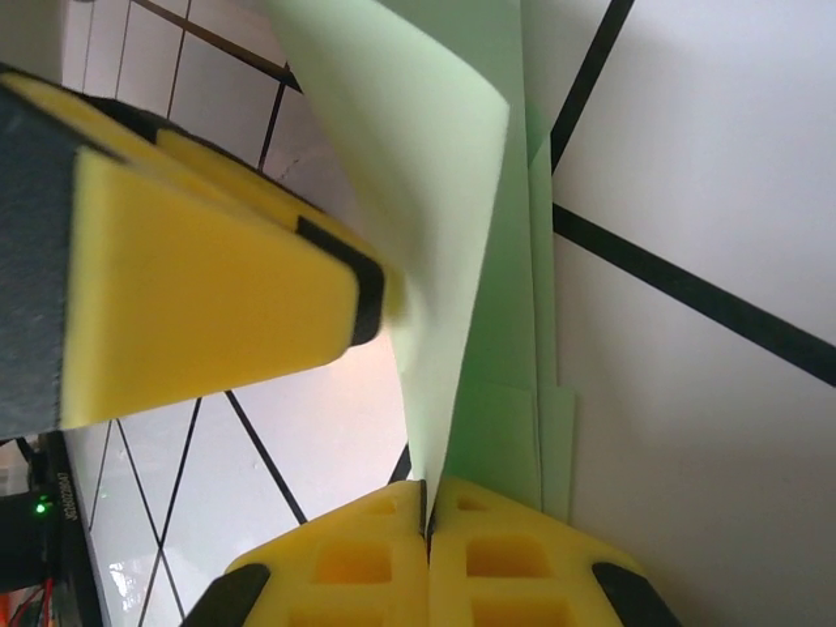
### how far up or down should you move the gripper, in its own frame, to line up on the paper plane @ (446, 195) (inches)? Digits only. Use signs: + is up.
2.0

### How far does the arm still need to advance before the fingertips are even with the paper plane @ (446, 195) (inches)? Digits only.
0.9

